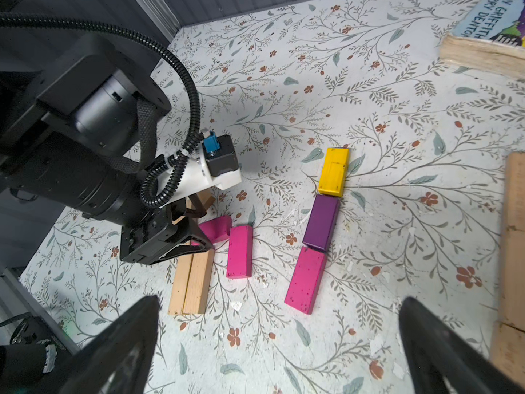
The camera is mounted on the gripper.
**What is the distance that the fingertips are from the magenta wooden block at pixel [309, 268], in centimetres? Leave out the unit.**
18.7

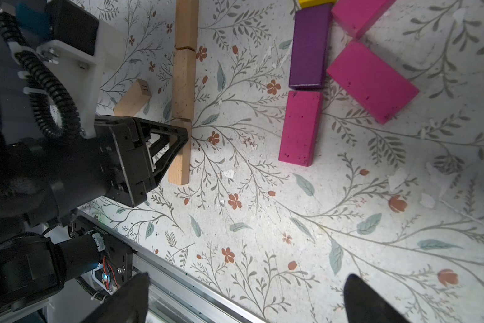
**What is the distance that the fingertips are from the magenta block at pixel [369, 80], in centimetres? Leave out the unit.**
15.6

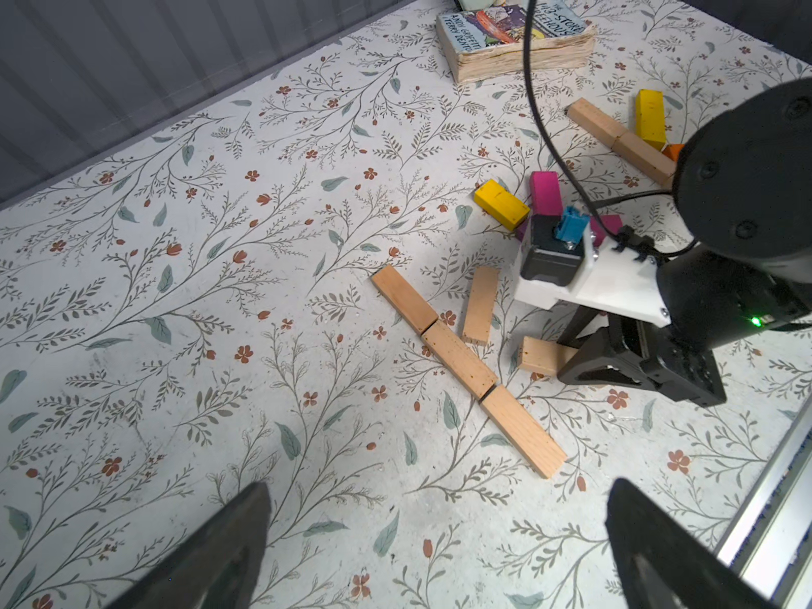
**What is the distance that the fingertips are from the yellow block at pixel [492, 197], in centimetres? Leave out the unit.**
33.2

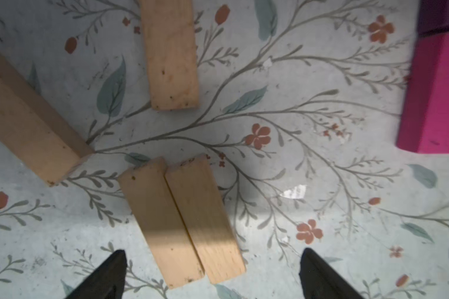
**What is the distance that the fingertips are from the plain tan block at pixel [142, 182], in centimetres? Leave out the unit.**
5.1

